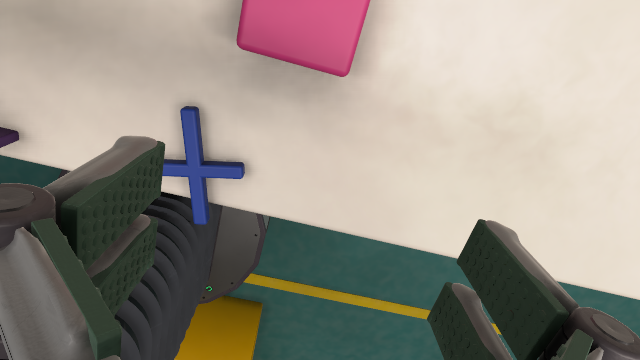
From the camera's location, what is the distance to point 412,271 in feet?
4.63

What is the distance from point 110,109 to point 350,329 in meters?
1.44

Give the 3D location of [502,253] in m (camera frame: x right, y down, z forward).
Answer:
(0.058, 0.023, 0.114)

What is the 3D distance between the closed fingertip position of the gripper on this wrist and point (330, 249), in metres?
1.25

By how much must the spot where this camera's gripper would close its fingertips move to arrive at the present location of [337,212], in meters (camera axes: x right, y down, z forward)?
(0.021, 0.011, 0.240)

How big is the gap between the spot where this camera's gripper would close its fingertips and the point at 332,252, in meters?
1.26

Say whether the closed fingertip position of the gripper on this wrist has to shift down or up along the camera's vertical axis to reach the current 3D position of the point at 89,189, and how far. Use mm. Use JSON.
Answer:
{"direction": "up", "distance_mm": 21}

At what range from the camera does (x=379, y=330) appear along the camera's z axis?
1.54 metres

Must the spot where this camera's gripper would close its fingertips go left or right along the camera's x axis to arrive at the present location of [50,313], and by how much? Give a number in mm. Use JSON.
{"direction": "left", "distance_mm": 39}

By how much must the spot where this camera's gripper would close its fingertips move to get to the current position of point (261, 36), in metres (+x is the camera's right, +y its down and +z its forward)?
(-0.040, -0.129, 0.130)

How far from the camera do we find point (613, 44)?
0.30 meters

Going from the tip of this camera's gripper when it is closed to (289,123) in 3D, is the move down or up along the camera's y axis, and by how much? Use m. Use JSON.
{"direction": "up", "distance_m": 0.076}

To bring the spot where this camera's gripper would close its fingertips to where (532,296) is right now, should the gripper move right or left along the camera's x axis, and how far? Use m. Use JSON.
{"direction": "right", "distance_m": 0.061}

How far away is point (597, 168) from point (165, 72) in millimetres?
421

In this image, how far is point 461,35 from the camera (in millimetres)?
302

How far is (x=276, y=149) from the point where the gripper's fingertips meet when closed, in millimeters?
220

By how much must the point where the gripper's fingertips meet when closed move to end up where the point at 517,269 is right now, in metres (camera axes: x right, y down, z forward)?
(0.062, 0.004, -0.028)

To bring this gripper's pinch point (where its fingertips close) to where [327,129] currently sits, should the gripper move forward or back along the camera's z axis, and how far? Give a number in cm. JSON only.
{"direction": "forward", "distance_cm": 20.2}

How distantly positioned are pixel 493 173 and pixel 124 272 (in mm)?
341

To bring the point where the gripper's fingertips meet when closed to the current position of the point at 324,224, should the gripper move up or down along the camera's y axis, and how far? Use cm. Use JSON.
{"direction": "down", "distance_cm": 2.5}
